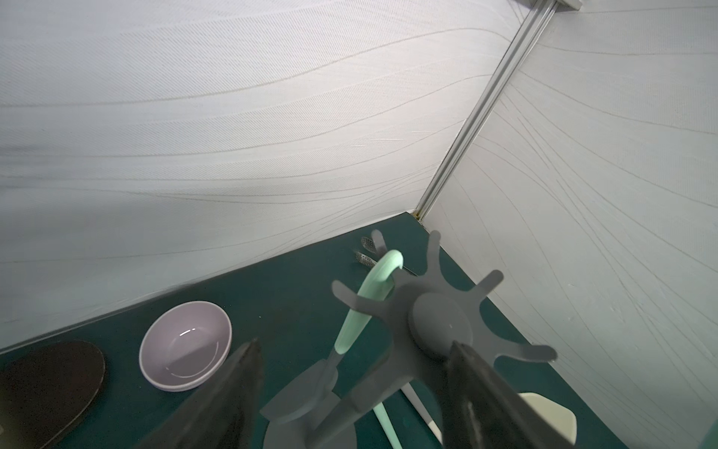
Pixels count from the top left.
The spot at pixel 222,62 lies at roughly 0.283 m from the camera.
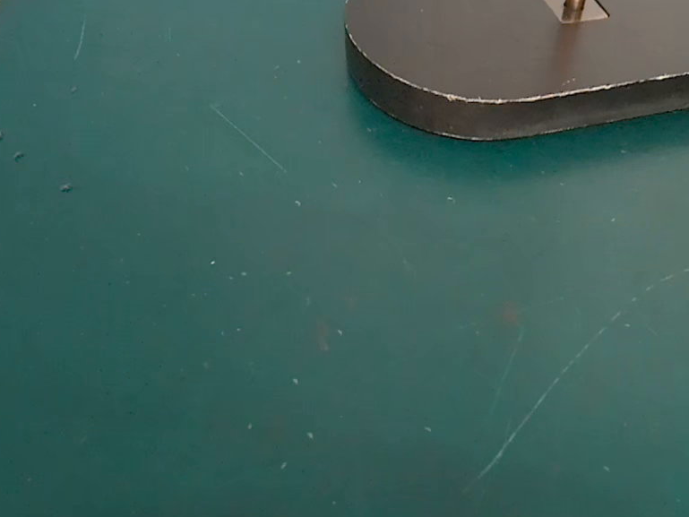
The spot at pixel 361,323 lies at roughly 0.196 m from the camera.
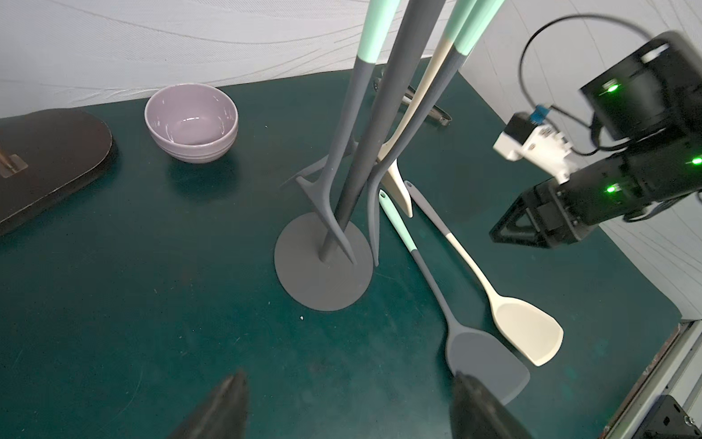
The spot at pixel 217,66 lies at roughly 0.517 m from the camera.
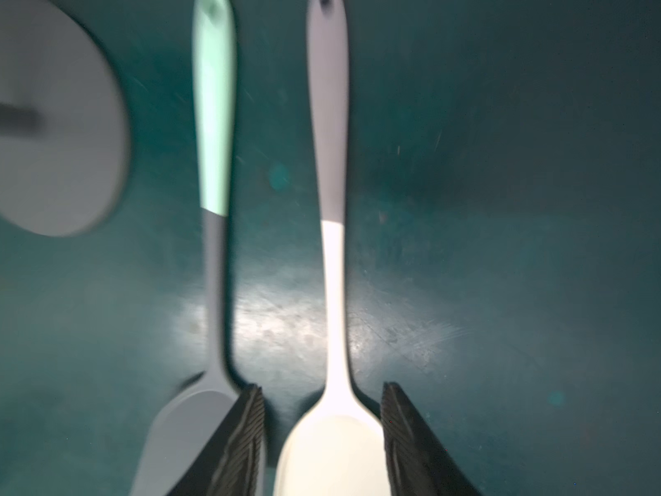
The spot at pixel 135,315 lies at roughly 0.197 m from the camera.
